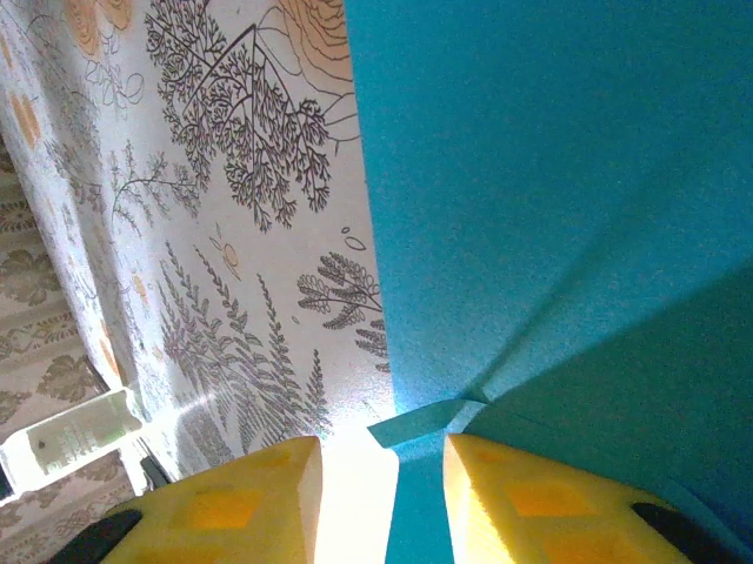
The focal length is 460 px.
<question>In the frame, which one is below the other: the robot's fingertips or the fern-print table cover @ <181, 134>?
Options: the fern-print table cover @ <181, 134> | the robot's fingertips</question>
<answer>the robot's fingertips</answer>
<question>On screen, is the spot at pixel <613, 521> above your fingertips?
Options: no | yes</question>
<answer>no</answer>
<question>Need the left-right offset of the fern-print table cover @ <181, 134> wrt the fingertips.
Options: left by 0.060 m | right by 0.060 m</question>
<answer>left by 0.060 m</answer>
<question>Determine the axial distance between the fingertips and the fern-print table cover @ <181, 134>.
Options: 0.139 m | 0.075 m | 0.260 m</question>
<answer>0.075 m</answer>
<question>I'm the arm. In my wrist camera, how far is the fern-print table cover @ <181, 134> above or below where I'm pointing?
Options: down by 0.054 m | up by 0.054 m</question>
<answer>up by 0.054 m</answer>
